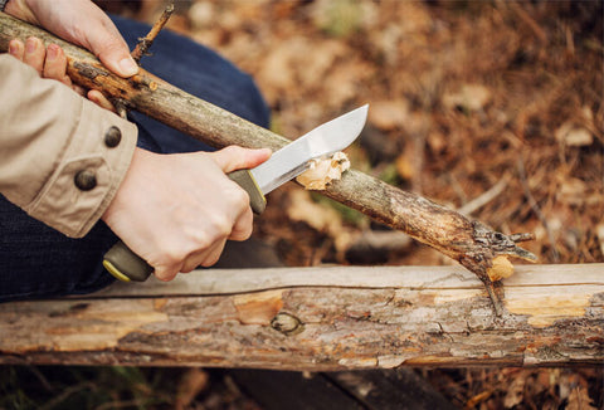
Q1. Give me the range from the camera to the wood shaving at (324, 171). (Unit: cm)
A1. 33.1 centimetres

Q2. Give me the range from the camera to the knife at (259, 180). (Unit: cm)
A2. 32.3 centimetres

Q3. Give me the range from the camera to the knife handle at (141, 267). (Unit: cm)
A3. 29.2 centimetres

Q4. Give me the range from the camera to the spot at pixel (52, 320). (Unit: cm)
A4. 37.6 centimetres

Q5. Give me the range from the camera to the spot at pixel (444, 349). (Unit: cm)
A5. 34.1 centimetres

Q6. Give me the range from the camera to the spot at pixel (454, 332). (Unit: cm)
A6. 33.9 centimetres

